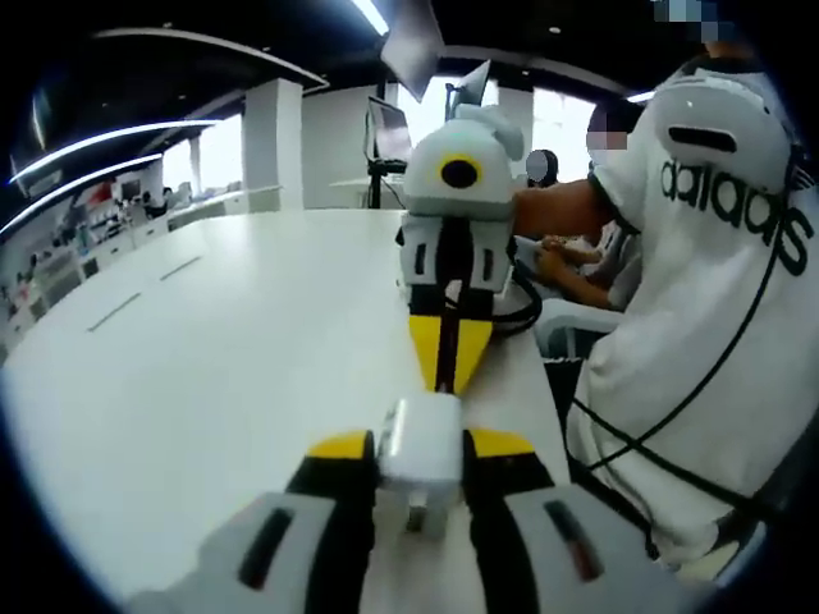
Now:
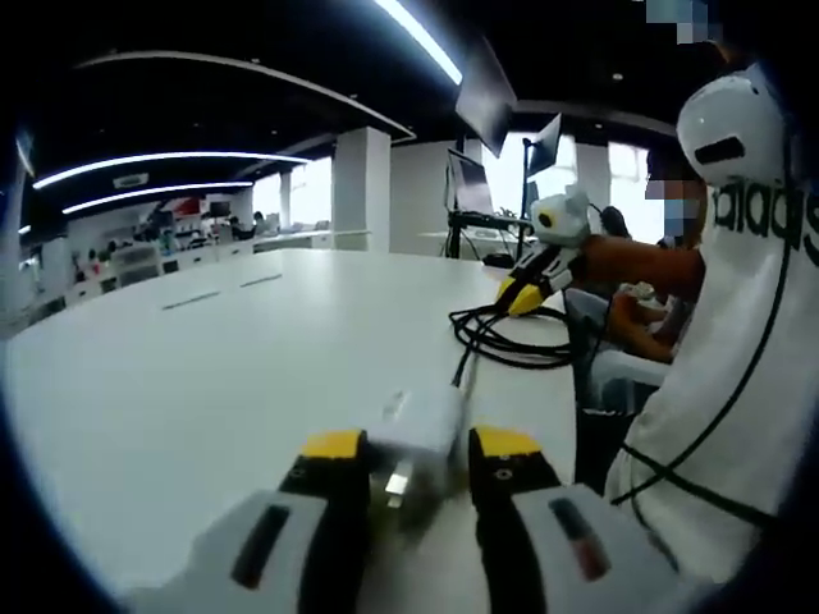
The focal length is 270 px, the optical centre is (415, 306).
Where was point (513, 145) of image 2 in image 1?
[436, 89]
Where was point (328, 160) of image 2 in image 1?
[237, 118]
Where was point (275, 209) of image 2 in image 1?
[186, 177]
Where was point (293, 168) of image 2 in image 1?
[202, 131]
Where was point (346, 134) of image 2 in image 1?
[255, 89]
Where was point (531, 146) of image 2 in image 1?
[454, 90]
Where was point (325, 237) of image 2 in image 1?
[238, 198]
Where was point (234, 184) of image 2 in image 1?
[144, 160]
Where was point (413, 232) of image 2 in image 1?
[327, 182]
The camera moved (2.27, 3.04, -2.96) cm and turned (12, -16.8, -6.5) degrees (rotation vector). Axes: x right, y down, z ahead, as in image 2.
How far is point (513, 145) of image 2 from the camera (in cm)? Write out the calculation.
In image 1: (436, 89)
Lens distortion: too large to triangulate
Depth ≈ 390.3 cm
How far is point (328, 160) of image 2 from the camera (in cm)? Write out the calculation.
In image 1: (237, 118)
Lens distortion: too large to triangulate
Depth ≈ 509.2 cm
